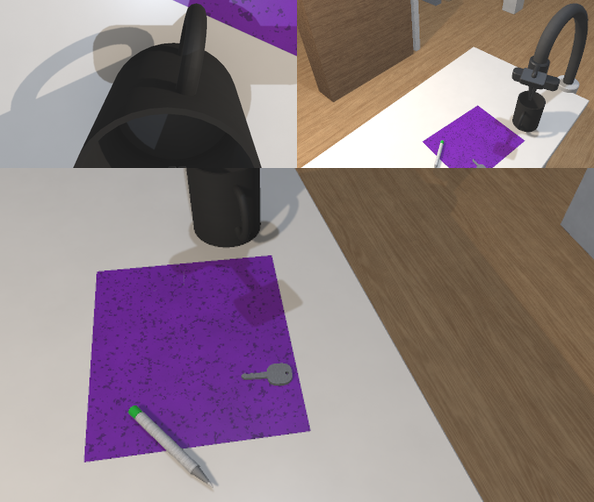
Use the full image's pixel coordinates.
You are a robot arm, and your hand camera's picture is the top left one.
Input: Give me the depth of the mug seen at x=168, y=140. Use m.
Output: Estimated at 0.302 meters.
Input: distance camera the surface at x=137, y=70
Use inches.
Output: Its depth is about 9.6 inches.
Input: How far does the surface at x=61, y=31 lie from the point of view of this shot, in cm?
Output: It's roughly 28.6 centimeters from the lens.
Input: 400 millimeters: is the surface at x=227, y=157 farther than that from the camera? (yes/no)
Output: no
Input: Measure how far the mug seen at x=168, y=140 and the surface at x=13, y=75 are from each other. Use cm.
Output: 11.7 centimeters or so.
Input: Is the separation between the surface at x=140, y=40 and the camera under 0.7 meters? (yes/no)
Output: yes
